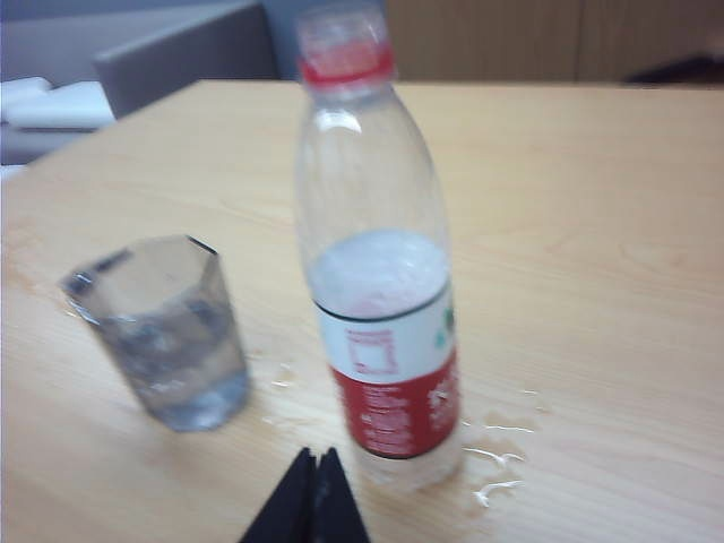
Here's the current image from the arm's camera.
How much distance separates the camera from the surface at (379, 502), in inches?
Depth: 10.9 inches.
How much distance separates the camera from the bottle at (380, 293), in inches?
Depth: 7.8 inches.
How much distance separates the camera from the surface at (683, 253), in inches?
Depth: 16.4 inches.
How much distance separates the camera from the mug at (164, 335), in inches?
Depth: 11.0 inches.
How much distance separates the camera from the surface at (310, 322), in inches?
Depth: 15.9 inches.
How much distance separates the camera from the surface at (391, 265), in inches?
Depth: 7.6 inches.
